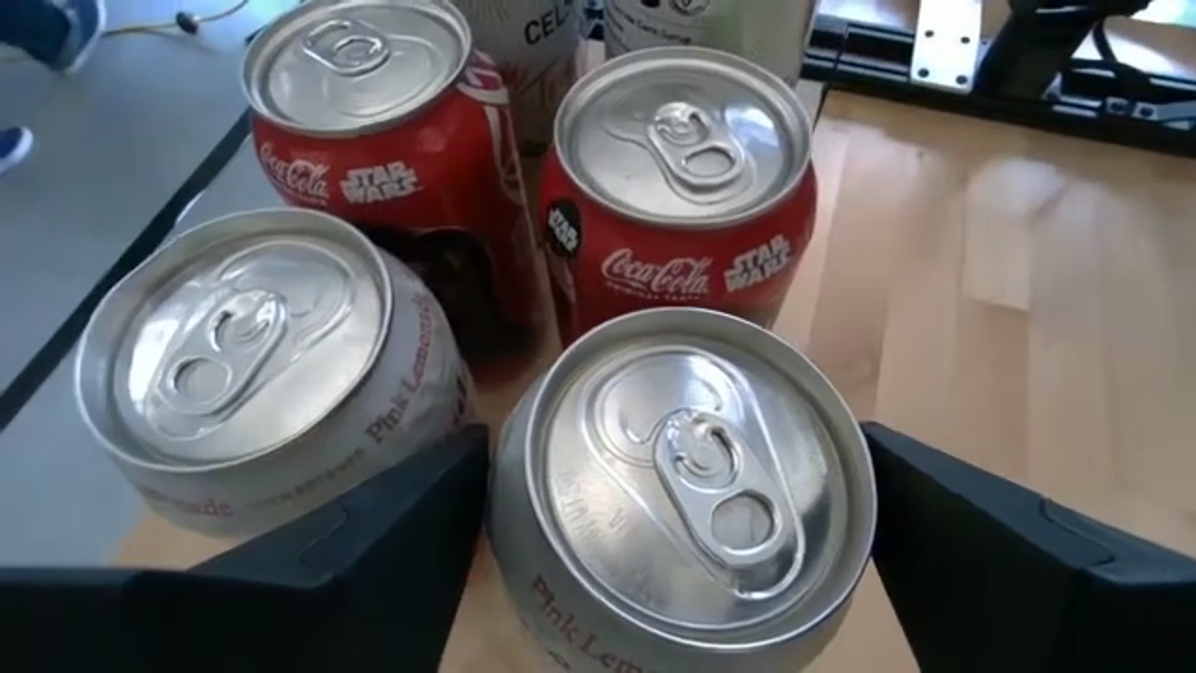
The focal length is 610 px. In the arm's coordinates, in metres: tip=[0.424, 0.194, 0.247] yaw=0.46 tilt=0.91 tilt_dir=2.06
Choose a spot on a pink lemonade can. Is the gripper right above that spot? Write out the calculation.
Pink lemonade can: pixel (683, 475)
Spot straight below the gripper: (659, 448)
Gap right in the picture ≈ 0.003 m
Gap up in the picture ≈ -0.013 m
Picture right, in the arm's axes = (cos(yaw), sin(yaw)) = (cos(0.46), sin(0.46)) = (0.896, 0.444)
Picture up, in the arm's axes = (-sin(yaw), cos(yaw)) = (-0.444, 0.896)
Move = gap right · picture right + gap up · picture up = 0.003 · (0.896, 0.444) + (-0.013) · (-0.444, 0.896) = (0.008, -0.010) m
New position = tip + move = (0.424, 0.194) + (0.008, -0.010) = (0.432, 0.184) m
Length of the move = √(0.008² + (-0.010)²) = 0.013 m
Lined up (within 0.02 m)? 0.013 < 0.02, so yes
